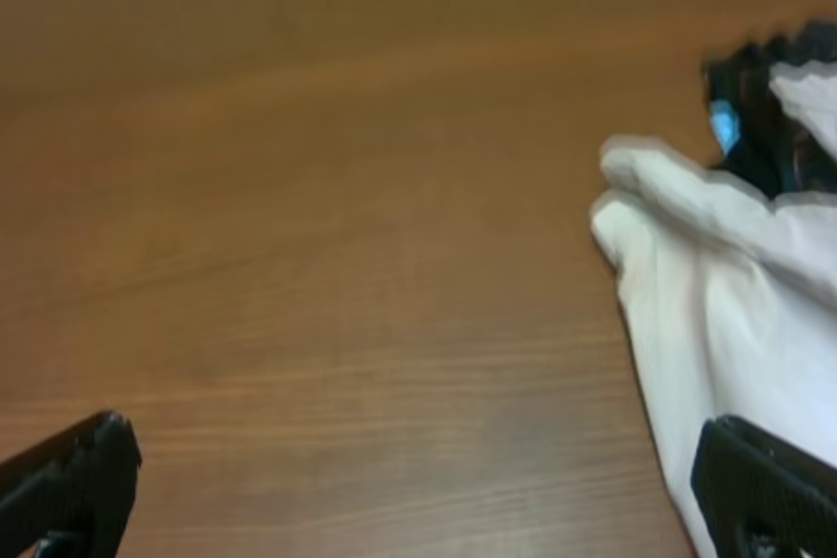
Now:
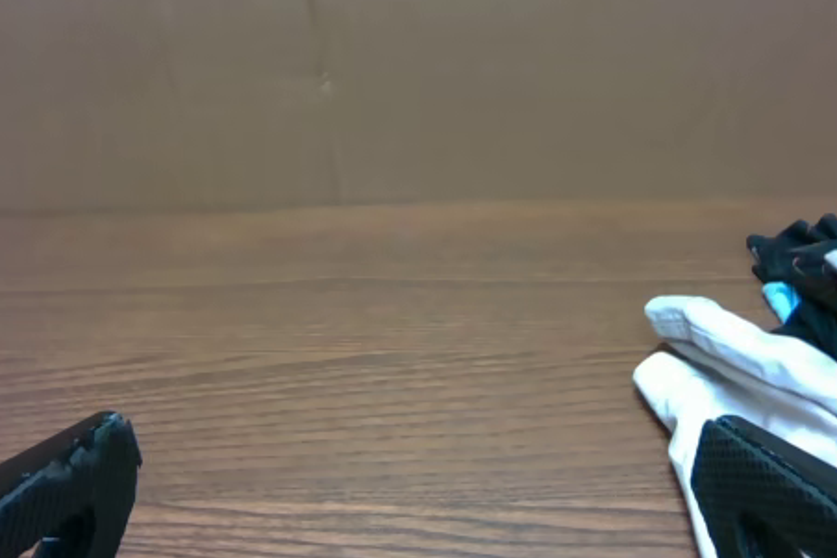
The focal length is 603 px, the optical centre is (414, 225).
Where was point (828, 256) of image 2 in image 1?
[771, 84]
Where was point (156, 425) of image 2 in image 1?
[184, 317]
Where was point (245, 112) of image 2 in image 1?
out of view
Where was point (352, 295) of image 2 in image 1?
[332, 167]
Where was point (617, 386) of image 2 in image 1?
[577, 235]
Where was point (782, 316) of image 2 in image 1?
[724, 149]
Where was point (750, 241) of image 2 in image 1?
[704, 67]
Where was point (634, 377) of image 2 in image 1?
[591, 227]
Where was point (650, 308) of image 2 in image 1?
[605, 165]
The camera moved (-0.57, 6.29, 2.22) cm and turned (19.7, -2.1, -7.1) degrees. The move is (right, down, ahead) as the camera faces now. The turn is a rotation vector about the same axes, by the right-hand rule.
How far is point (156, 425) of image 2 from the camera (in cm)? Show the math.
In image 1: (184, 317)
Lens distortion: small
Without the rotation = (184, 317) rotated by (-19.7, 2.1, 7.1) degrees = (161, 514)
Shift in y = 514 - 425 = 89 px
Pixels from centre = 514 - 225 = 289 px
Depth = (focal length * move down - pixels from centre * move ahead) / shift = (603 * 6.29 - 289 * 2.22) / 89 = (3792.87 - 641.58) / 89 = 3151.29 / 89 = 35.4 cm
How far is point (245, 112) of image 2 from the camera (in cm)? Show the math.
In image 1: out of view, so can't triangulate
Depth: about 60.2 cm
